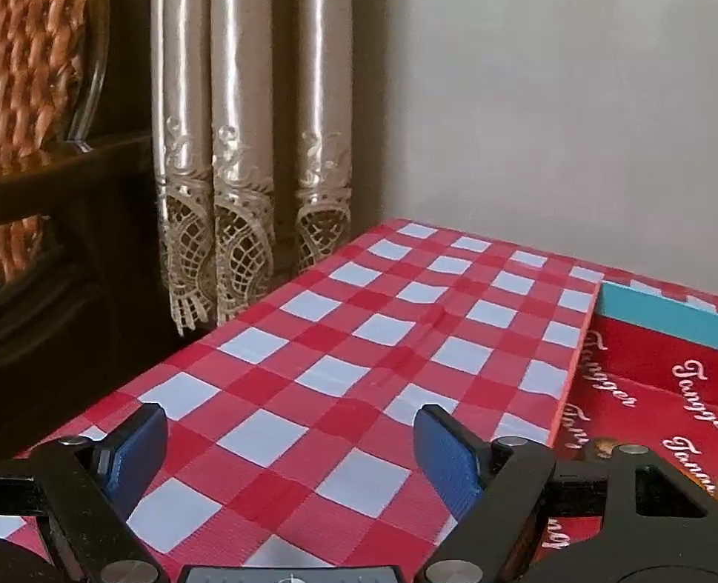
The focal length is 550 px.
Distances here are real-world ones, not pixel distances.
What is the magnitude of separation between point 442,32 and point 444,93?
65 millimetres

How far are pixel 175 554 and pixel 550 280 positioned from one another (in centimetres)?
36.3

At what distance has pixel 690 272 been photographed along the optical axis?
48.9cm

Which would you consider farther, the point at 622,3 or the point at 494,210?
the point at 494,210

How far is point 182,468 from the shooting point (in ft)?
0.754

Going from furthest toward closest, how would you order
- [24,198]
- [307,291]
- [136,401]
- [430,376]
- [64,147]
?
[64,147], [24,198], [307,291], [430,376], [136,401]

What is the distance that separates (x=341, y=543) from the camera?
201 mm

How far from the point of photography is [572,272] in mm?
467

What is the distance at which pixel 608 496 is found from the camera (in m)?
0.080

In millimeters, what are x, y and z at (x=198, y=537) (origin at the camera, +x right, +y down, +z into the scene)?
(-61, 97, 196)

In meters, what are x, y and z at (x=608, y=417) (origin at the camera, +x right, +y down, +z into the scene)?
(0.139, 0.069, 0.278)

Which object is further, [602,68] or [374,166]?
[374,166]

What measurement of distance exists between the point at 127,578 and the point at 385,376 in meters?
0.254

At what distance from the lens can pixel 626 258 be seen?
1.702ft

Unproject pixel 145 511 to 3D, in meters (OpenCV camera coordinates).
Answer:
(-0.086, 0.092, 0.204)

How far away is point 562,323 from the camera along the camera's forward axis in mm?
378

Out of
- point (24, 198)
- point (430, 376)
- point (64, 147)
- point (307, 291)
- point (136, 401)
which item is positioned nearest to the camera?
point (136, 401)

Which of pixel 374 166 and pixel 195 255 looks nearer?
pixel 195 255

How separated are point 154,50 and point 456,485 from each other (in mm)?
545

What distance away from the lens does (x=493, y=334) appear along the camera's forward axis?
35.9 centimetres

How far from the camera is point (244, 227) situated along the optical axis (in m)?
0.526

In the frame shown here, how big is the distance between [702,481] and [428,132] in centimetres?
44.8

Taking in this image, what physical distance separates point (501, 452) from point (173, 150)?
0.495m
